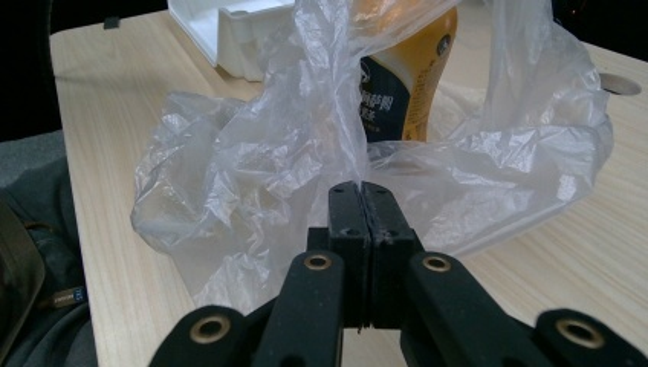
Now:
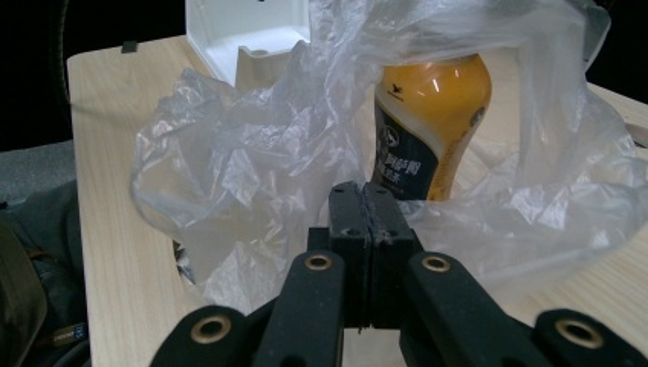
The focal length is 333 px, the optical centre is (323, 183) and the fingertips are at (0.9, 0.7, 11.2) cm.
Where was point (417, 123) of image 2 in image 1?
[386, 54]
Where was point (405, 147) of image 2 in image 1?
[377, 81]
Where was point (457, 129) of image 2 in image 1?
[424, 59]
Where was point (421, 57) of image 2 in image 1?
out of view
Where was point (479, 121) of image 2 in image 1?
[446, 50]
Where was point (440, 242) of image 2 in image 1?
[412, 188]
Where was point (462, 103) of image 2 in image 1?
[427, 31]
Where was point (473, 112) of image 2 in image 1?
[438, 40]
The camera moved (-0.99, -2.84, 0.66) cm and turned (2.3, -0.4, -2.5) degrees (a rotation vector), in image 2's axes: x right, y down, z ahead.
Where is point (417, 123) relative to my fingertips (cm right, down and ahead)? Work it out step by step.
In image 1: (386, 54)
Lens distortion: small
Without the rotation = (386, 54) rotated by (-2.3, 0.4, 2.5) degrees = (393, 72)
Disparity in y = 72 - 123 = -51 px
Pixels from centre = 72 - 183 = -111 px
Depth = (focal length * move down - pixels from centre * move ahead) / disparity = (333 * (-2.84) - (-111) * 0.66) / (-51) = (-945.72 - (-73.26)) / (-51) = -872.46 / (-51) = 17.1 cm
Right of the camera = (x - centre x) * depth / focal length = (417 - 323) * 17.1 / 333 = 4.8 cm
Down from the camera = (y - centre y) * depth / focal length = (123 - 183) * 17.1 / 333 = -3.1 cm
Offset = (right, down, depth) - fingertips = (4.8, -3.1, 17.1) - (0.9, 0.7, 11.2) = (3.9, -3.8, 5.9) cm
Between the fingers? no
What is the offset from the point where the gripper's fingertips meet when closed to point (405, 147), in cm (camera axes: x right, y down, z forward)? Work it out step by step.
In image 1: (377, 81)
Lens distortion: small
Without the rotation = (377, 81) rotated by (-2.3, 0.4, 2.5) degrees = (383, 98)
Disparity in y = 98 - 147 = -49 px
Pixels from centre = 98 - 183 = -85 px
Depth = (focal length * move down - pixels from centre * move ahead) / disparity = (333 * (-2.84) - (-85) * 0.66) / (-49) = (-945.72 - (-56.1)) / (-49) = -889.62 / (-49) = 18.2 cm
Right of the camera = (x - centre x) * depth / focal length = (405 - 323) * 18.2 / 333 = 4.5 cm
Down from the camera = (y - centre y) * depth / focal length = (147 - 183) * 18.2 / 333 = -2.0 cm
Offset = (right, down, depth) - fingertips = (4.5, -2.0, 18.2) - (0.9, 0.7, 11.2) = (3.6, -2.7, 7.0) cm
Between the fingers? no
